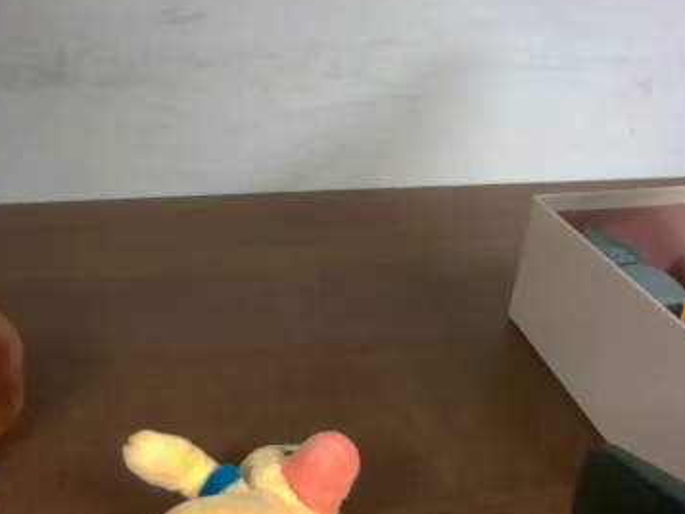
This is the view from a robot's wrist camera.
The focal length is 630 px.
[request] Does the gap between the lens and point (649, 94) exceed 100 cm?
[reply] No.
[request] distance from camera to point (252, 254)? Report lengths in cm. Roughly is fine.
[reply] The distance from the camera to point (252, 254) is 50 cm.
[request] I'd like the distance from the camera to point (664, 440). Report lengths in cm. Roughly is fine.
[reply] Point (664, 440) sits 30 cm from the camera.
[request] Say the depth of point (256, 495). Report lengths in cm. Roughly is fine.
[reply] From the viewpoint of this photo, point (256, 495) is 24 cm away.
